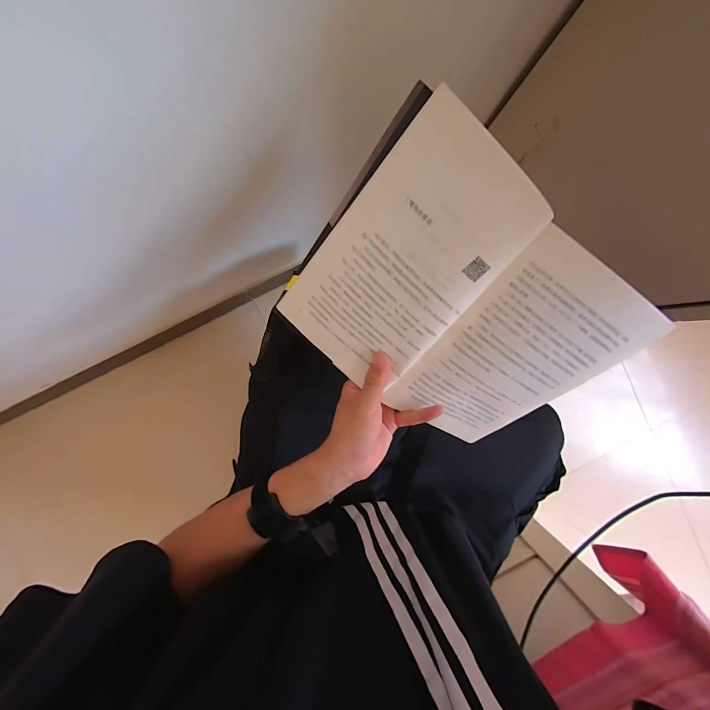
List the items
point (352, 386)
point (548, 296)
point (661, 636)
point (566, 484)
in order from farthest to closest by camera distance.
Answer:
point (566, 484), point (661, 636), point (352, 386), point (548, 296)

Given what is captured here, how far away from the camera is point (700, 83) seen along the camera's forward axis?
1.094 feet

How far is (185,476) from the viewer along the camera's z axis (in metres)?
0.831

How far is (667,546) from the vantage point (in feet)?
3.560

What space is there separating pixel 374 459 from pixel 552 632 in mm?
677

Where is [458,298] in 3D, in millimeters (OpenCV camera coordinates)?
(83, -45, 249)

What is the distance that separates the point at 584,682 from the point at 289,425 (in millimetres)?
595

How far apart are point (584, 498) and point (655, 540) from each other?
0.495 meters

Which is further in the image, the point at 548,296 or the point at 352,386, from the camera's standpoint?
the point at 352,386

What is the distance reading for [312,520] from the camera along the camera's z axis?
0.329 meters

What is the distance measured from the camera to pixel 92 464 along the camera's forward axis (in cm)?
81.8

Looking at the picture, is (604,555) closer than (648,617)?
No

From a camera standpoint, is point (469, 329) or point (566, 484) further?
point (566, 484)

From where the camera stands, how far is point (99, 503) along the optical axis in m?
0.808

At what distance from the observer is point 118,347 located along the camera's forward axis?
65.0cm

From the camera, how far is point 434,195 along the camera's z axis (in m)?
0.212

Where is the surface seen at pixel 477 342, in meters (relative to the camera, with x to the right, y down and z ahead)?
(0.108, -0.011, 0.276)

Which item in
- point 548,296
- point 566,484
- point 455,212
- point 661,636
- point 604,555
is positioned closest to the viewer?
point 455,212

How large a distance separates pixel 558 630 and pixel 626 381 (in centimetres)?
62.6

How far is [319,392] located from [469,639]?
0.891 feet

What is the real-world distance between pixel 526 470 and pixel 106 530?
101.3cm

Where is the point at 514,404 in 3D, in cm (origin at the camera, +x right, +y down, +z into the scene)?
(16.0, 5.0, 31.3)

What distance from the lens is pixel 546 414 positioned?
2.009 feet
